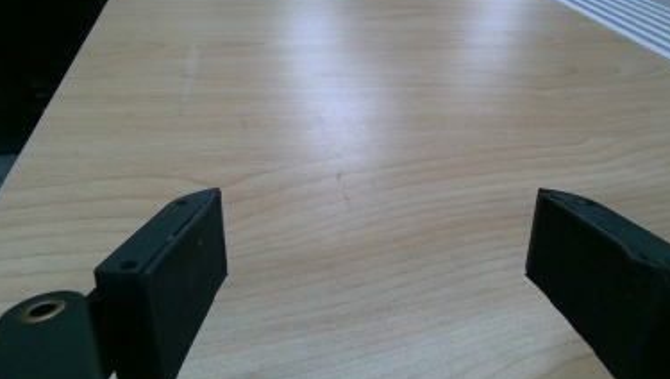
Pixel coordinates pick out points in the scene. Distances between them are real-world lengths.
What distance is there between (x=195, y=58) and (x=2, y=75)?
48.81 inches

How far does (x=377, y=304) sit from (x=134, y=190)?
120 mm

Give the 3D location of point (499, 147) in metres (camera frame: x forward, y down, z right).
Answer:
(0.224, -0.025, 0.096)

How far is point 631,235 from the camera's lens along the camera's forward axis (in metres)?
0.071

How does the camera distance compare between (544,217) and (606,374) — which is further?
(606,374)

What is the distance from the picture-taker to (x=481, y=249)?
0.167 m

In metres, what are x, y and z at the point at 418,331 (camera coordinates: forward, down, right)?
(0.137, 0.051, 0.030)

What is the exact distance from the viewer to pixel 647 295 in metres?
0.063

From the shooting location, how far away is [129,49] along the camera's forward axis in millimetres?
277

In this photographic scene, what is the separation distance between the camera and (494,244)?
0.170 meters

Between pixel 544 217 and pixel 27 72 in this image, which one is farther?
pixel 27 72

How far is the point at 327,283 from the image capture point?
14.9 centimetres

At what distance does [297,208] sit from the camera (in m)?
0.177

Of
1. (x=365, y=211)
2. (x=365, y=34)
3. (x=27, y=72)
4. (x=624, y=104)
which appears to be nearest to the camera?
(x=365, y=211)

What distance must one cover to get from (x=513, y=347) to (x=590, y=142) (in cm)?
16.3

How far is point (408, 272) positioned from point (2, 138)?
4.753 ft

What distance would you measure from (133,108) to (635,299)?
0.241m

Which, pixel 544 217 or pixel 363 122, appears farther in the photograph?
pixel 363 122

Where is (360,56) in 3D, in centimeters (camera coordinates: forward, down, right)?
(29.8, -10.3, 1.9)

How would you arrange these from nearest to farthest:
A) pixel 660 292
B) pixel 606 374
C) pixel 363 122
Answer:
pixel 660 292
pixel 606 374
pixel 363 122

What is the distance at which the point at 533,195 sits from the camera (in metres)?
0.195

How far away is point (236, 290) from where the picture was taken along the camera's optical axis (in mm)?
144

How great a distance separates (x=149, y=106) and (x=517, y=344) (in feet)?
0.725
